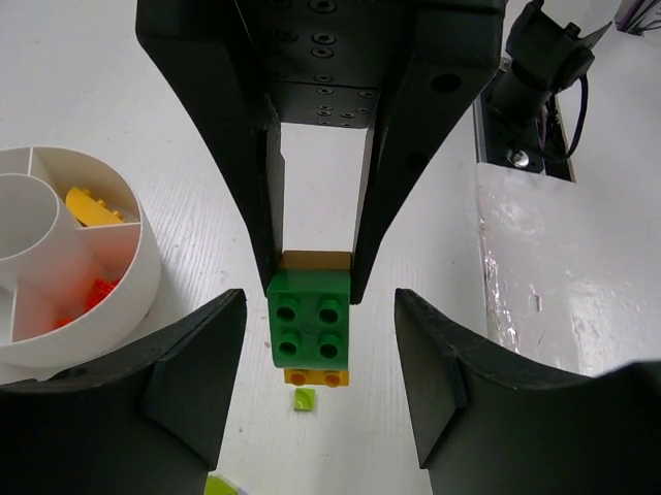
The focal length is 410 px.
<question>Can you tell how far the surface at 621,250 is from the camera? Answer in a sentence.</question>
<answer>It's roughly 463 millimeters from the lens.</answer>
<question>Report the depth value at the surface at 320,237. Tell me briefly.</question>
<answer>About 406 millimeters.</answer>
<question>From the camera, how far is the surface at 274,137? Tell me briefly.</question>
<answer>Somewhere near 143 millimeters.</answer>
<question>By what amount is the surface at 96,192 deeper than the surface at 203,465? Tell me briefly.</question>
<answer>Estimated 217 millimeters.</answer>
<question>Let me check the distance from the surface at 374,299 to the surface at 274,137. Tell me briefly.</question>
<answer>Straight line: 264 millimeters.</answer>
